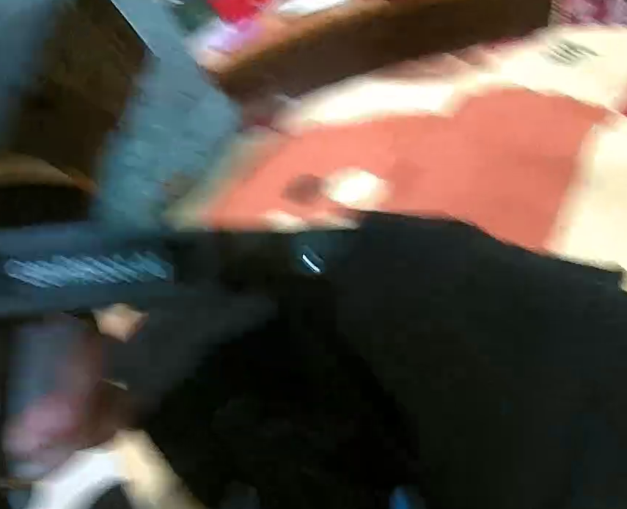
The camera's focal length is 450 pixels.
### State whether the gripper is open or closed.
The photo is too blurry and dark to tell whether the gripper is open or closed.

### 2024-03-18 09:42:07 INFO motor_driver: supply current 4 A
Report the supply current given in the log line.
The logged supply current is 4 A.

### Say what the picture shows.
The picture is a blurry close view of a large black shape in front of an orange-red and cream patterned surface.

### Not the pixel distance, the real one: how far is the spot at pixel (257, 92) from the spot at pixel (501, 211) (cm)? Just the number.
108.0

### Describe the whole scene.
A large black shape fills much of the lower part of this blurry view, with a dark band reaching in from the left. Behind it is a surface patterned in orange-red and cream. A blue-grey area is at the upper left, and a brown edge with colorful items above it runs along the top.

